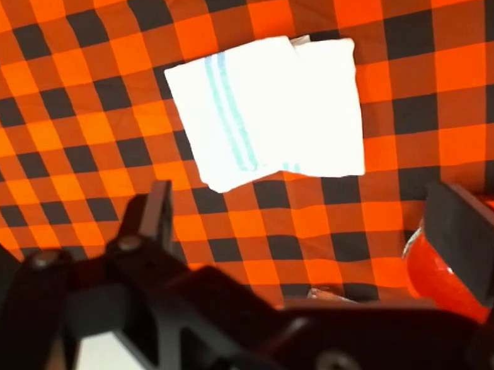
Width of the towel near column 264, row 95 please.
roughly 0.187 meters

